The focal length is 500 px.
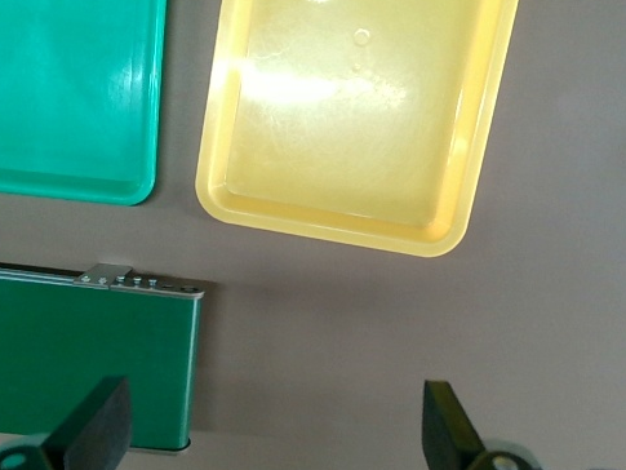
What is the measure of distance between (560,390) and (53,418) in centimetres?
51.9

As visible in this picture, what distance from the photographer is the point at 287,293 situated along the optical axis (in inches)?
20.60

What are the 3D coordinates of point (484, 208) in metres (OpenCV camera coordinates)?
(0.175, -0.027, 0.508)

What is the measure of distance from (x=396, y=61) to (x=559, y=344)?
346mm

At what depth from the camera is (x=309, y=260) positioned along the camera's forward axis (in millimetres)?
516

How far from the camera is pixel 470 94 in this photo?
1.558ft

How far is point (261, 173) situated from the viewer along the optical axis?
0.495 meters

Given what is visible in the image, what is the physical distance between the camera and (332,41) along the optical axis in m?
0.471

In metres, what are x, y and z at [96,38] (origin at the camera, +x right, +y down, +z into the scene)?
(-0.208, -0.189, 0.467)

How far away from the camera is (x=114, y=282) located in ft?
1.498

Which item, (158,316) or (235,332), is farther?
(235,332)

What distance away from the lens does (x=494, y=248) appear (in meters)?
0.517

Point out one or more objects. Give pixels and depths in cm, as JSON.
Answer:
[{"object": "yellow tray", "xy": [363, 66], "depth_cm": 47.6}, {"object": "dark-green conveyor belt", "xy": [39, 351], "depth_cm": 45.6}]

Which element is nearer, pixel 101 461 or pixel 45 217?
pixel 101 461

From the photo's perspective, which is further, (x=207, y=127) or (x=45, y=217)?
(x=45, y=217)

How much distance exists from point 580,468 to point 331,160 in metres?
0.448

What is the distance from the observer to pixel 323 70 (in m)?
0.476

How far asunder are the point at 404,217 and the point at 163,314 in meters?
0.251
